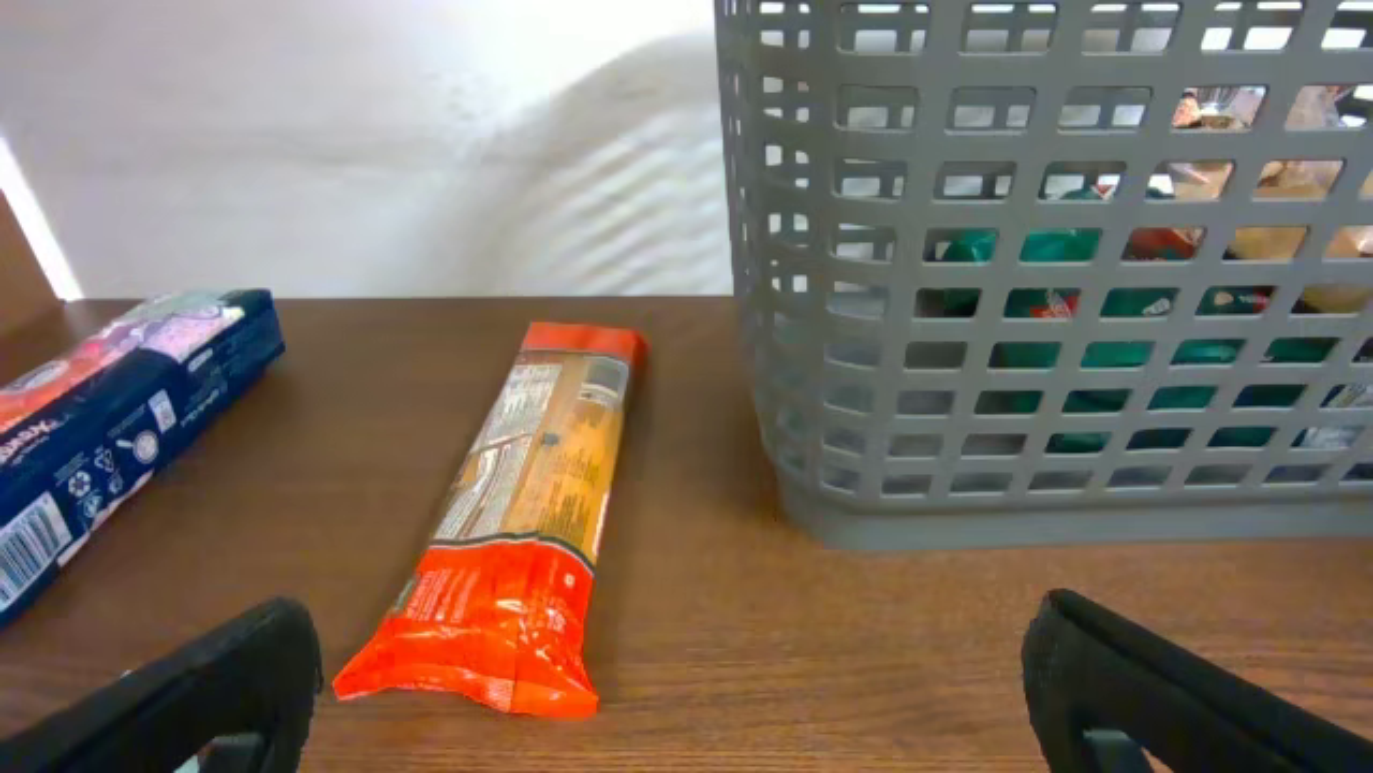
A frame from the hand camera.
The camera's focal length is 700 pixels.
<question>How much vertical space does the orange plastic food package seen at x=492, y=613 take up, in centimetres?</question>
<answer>about 3.9 cm</answer>
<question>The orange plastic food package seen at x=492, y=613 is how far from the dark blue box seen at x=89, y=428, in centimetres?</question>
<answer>about 24.4 cm</answer>
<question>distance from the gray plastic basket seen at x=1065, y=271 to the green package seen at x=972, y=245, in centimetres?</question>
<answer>about 3.1 cm</answer>
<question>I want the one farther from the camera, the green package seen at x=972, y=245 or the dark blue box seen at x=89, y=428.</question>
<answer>the dark blue box</answer>
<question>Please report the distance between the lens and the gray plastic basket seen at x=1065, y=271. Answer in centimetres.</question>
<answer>about 23.7 cm</answer>
